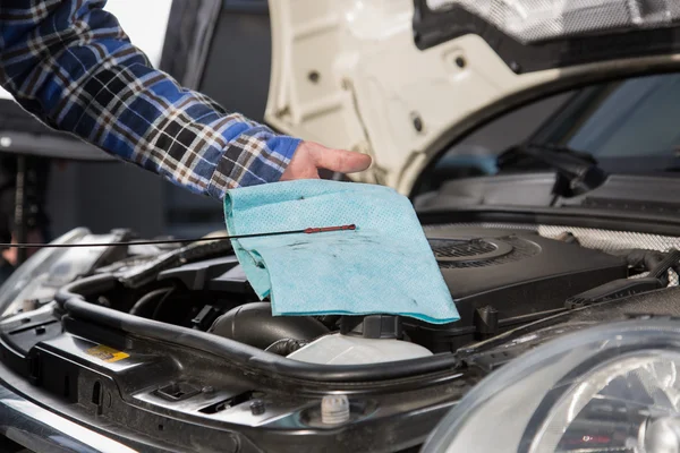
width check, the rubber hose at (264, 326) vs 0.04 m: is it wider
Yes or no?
Yes

